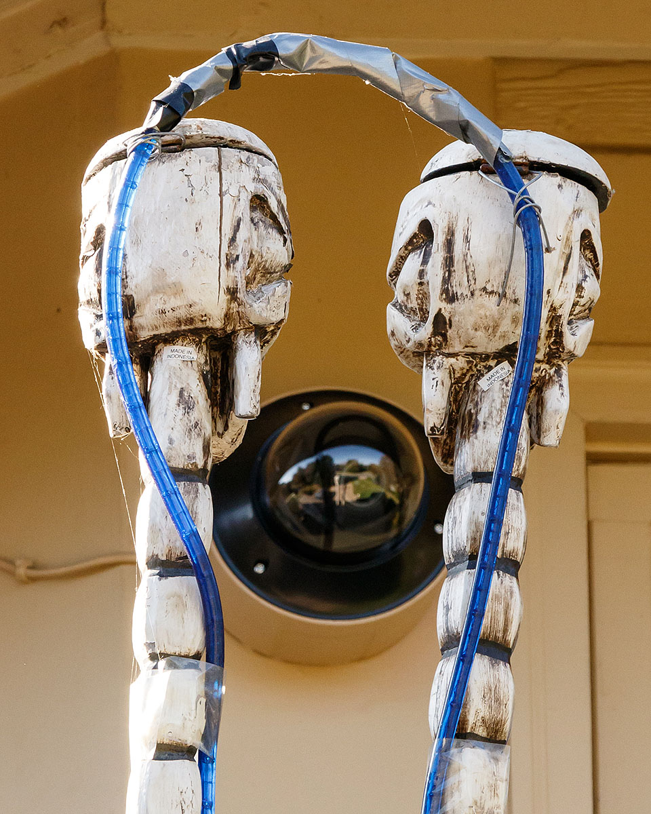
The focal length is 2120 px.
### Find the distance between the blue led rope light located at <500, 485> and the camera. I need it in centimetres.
In camera coordinates, the blue led rope light located at <500, 485> has a depth of 111.6 cm.

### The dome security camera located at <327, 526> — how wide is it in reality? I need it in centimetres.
The dome security camera located at <327, 526> is roughly 16.4 cm across.

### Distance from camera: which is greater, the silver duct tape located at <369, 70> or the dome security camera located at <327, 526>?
Of the silver duct tape located at <369, 70> and the dome security camera located at <327, 526>, the more remote from the camera is the dome security camera.

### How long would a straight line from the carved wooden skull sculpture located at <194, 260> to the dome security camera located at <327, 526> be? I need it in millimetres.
In the real scene, the carved wooden skull sculpture located at <194, 260> and the dome security camera located at <327, 526> are separated by 386 mm, point to point.

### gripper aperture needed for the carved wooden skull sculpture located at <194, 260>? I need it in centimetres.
The real width of the carved wooden skull sculpture located at <194, 260> is roughly 11.3 cm.

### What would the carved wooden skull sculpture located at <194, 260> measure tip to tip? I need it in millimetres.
Taking its longest dimension, the carved wooden skull sculpture located at <194, 260> measures about 182 mm.

